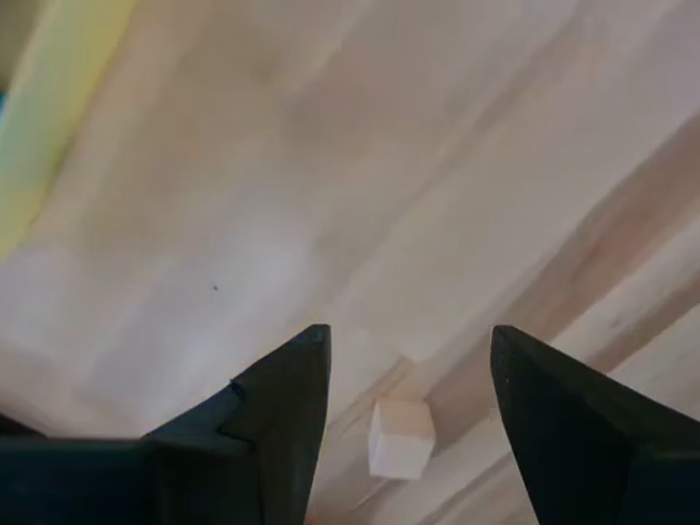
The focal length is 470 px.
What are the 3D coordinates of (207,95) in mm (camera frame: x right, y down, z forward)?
(-58, -68, 197)

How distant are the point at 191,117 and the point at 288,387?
16.0cm

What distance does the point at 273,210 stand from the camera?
0.22m

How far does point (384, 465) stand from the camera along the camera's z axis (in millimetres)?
248

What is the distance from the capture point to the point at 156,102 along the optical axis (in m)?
0.20

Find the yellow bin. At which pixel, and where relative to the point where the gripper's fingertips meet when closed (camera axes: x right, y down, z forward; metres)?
[9,175], offset (-0.129, -0.049, 0.054)

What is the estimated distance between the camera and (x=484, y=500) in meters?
0.30

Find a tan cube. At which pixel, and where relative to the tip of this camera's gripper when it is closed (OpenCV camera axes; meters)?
(400, 438), offset (0.010, 0.070, 0.132)

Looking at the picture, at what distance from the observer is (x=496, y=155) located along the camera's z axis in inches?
8.07

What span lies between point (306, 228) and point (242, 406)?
15.8cm

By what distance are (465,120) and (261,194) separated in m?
0.10

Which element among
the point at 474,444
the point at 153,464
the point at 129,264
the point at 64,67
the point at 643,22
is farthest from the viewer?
the point at 474,444

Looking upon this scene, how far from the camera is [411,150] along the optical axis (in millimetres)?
205

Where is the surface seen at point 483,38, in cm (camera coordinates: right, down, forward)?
(5.3, -8.9, 18.5)

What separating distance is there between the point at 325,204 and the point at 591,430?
164 mm

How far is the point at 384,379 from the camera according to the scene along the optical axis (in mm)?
258

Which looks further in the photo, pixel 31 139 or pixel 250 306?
pixel 250 306

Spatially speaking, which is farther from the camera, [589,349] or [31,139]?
[589,349]

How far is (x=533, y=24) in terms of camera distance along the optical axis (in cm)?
18.2
